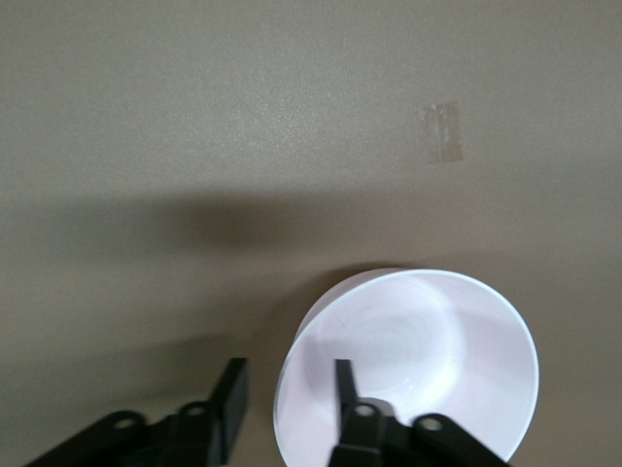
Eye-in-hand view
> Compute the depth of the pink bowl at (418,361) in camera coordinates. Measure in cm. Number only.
20.6
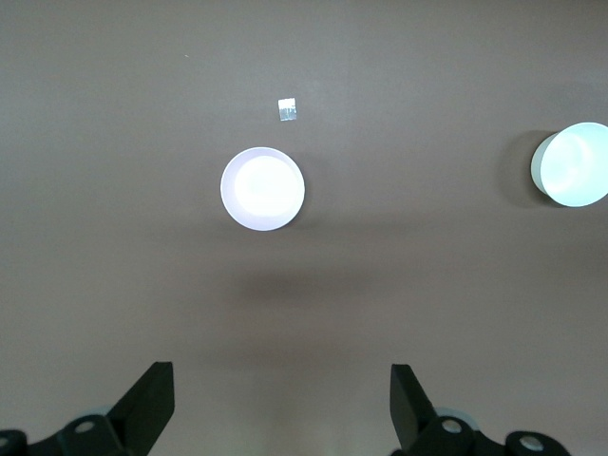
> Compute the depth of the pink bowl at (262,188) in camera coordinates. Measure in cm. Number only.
56.7
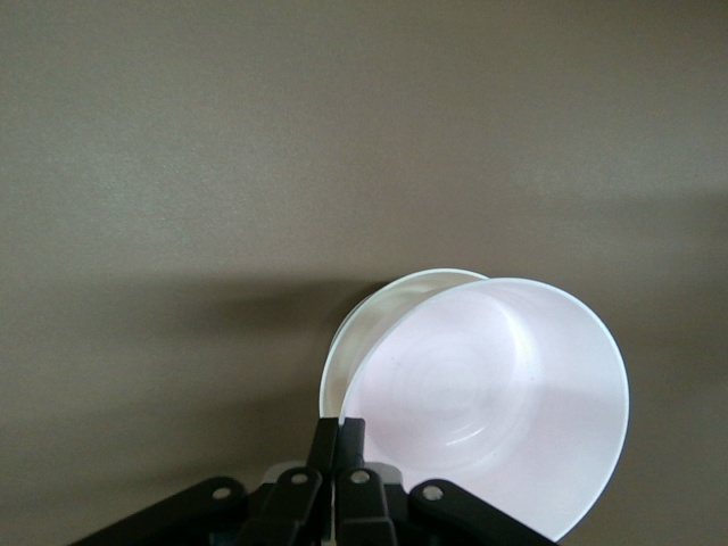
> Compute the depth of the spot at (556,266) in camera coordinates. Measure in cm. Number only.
27.6
